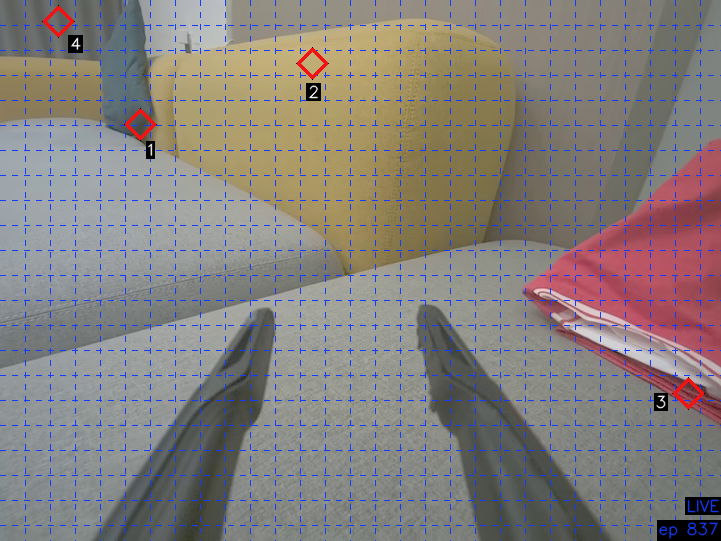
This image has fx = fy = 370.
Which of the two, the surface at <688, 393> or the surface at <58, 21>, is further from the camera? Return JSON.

{"result": "surface at <58, 21>"}

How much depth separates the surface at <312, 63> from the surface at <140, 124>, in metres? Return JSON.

{"result_m": 0.83}

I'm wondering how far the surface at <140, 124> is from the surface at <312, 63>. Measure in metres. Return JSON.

{"result_m": 1.20}

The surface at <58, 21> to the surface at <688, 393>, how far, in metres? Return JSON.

{"result_m": 3.83}

